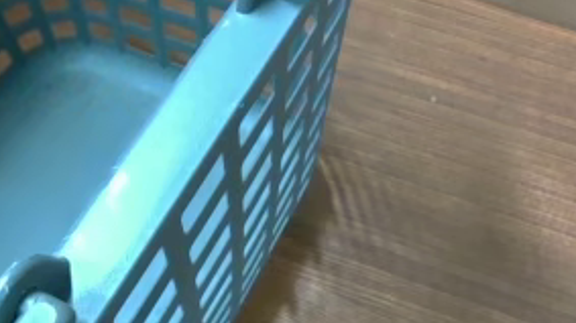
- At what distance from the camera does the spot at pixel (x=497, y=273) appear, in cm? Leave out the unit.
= 41.5
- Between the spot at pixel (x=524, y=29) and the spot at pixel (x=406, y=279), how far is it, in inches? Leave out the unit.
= 9.4
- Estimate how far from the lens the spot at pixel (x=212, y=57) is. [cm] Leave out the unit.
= 17.4
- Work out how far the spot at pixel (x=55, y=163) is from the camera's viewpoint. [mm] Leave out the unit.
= 443
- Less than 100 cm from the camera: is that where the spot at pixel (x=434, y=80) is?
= yes
